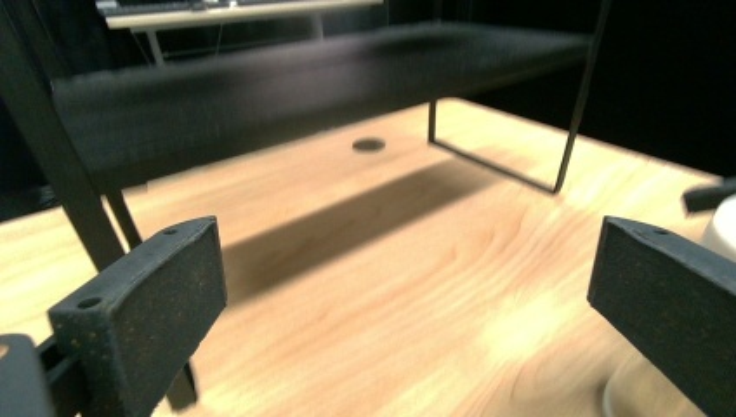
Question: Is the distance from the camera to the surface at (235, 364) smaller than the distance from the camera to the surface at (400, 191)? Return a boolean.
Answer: true

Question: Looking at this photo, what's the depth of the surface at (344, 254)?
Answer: Close to 33.4 cm.

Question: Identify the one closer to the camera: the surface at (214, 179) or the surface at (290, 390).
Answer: That's the surface at (290, 390).

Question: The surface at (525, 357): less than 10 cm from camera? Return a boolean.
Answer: false

